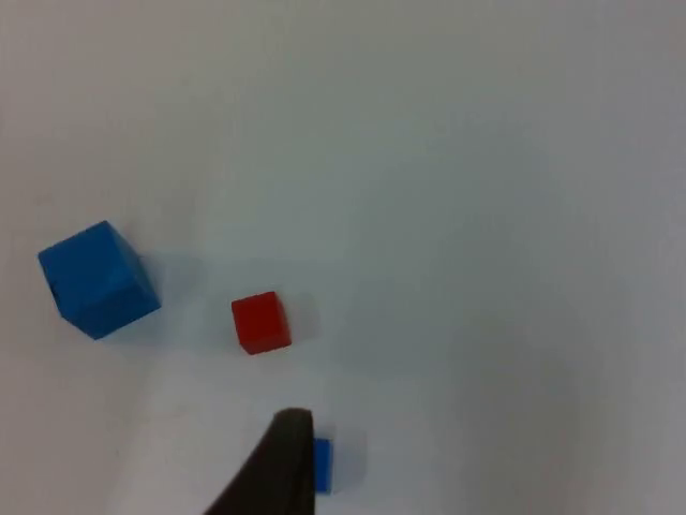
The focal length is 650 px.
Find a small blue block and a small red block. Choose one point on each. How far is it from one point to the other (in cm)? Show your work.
Small blue block: at (324, 462), depth ≈ 36.9 cm
Small red block: at (262, 323), depth ≈ 40.7 cm
Offset across the image ≈ 8.6 cm
Depth offset = 40.7 − 36.9 = 3.8 cm
Distance = √(offset across the image² + depth offset²) = √(8.6² + 3.8²) = 9.4 cm
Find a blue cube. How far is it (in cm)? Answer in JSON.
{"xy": [99, 279], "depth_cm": 40.6}
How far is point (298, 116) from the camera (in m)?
0.506
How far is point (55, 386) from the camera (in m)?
0.433
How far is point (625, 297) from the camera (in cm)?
42.0
